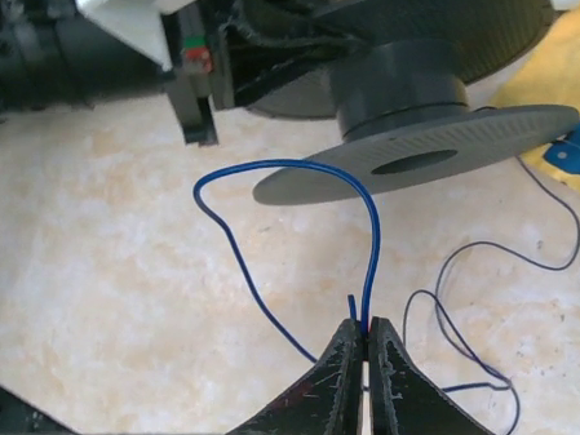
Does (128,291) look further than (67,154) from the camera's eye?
No

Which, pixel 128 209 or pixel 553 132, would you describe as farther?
pixel 128 209

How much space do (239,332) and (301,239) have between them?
93mm

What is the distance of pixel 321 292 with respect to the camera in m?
0.452

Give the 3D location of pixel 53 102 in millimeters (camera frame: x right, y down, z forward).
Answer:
(-91, -45, 239)

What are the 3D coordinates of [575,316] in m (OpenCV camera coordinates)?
(0.206, 0.072, 0.374)

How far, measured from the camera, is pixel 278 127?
49.6cm

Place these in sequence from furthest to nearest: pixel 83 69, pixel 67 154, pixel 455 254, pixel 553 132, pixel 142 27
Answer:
pixel 67 154, pixel 455 254, pixel 553 132, pixel 83 69, pixel 142 27

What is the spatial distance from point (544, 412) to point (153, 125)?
0.417m

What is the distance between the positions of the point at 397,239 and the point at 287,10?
227 mm

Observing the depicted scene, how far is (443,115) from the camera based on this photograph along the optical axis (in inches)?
11.94

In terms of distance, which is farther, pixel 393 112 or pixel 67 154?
pixel 67 154

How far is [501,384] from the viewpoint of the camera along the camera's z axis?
38.4cm

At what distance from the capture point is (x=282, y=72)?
28.6 centimetres

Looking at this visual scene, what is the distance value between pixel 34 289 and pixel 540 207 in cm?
45.9

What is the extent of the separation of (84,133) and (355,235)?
0.953 ft

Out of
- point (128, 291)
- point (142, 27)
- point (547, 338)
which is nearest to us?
point (142, 27)

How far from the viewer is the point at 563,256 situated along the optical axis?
385 millimetres

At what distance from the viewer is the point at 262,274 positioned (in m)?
0.475

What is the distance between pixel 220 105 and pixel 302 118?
0.121m

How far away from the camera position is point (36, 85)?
23.0 centimetres

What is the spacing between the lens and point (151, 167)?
1.765ft

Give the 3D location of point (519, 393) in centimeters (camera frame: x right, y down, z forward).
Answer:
(16.6, 12.7, 37.8)
